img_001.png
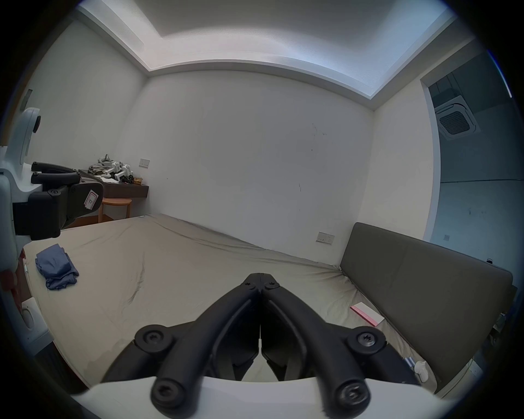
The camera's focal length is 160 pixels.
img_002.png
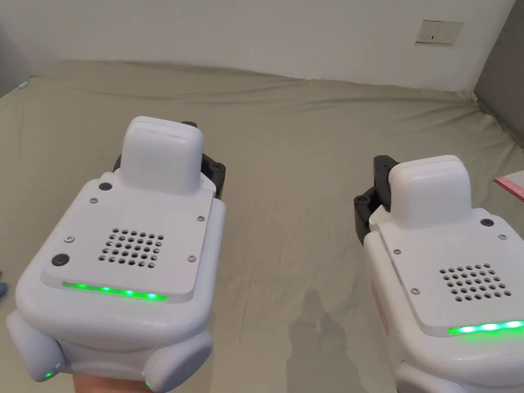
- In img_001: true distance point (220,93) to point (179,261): 5.6 feet
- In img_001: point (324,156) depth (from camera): 4.5 feet
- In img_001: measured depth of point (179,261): 2.5 feet
